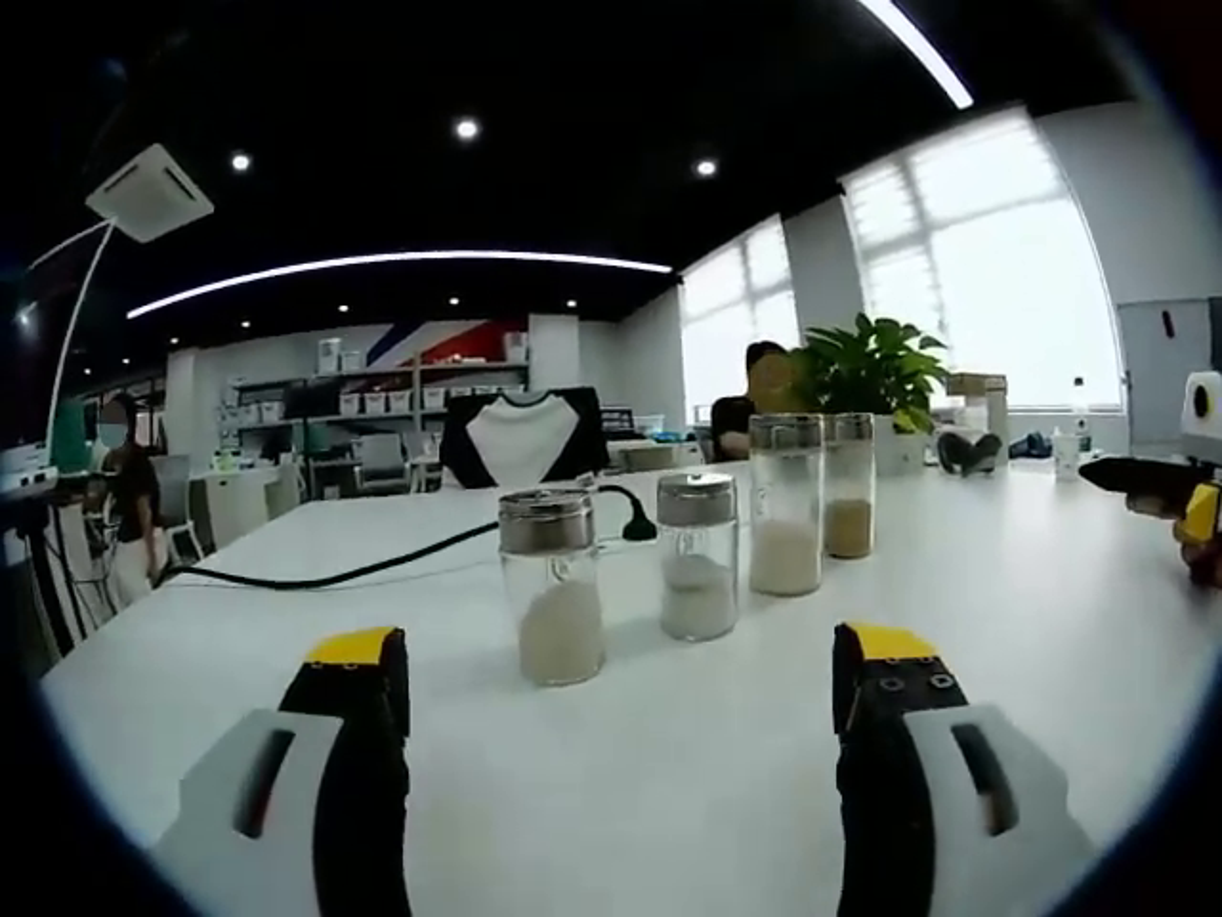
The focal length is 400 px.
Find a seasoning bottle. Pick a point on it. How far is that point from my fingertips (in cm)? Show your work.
Where the fingertips would meet: at (616, 611), depth ~ 12.4 cm
Seasoning bottle: at (697, 505), depth ~ 19.7 cm
Forward = object depth - fingertip depth = 19.7 - 12.4 = 7.3 cm
Right of the fingertips ~ 3.9 cm
Down from the fingertips ~ -2.6 cm
Distance = sqrt(forward**2 + right**2 + down**2) = sqrt(7.3**2 + 3.9**2 + (-2.6)**2) = 8.7 cm
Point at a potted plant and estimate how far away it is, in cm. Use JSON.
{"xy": [875, 371], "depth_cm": 72.0}
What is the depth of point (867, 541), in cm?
29.3
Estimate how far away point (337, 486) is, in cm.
375.6
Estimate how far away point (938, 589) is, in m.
0.202
